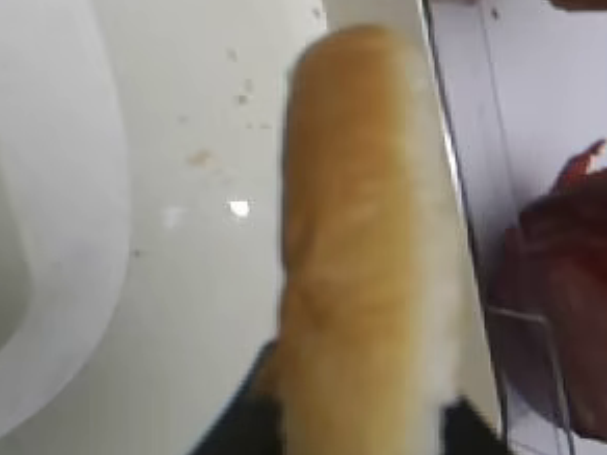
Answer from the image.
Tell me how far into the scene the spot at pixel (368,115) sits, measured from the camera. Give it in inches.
3.6in, roughly.
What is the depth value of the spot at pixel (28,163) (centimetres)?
The spot at pixel (28,163) sits about 19.5cm away.
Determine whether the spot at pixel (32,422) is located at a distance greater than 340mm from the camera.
no
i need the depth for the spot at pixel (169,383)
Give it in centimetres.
It's about 21.9cm away.
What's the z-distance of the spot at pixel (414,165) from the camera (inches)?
3.5in.
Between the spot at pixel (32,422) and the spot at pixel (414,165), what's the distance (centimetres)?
It's about 13.5cm.
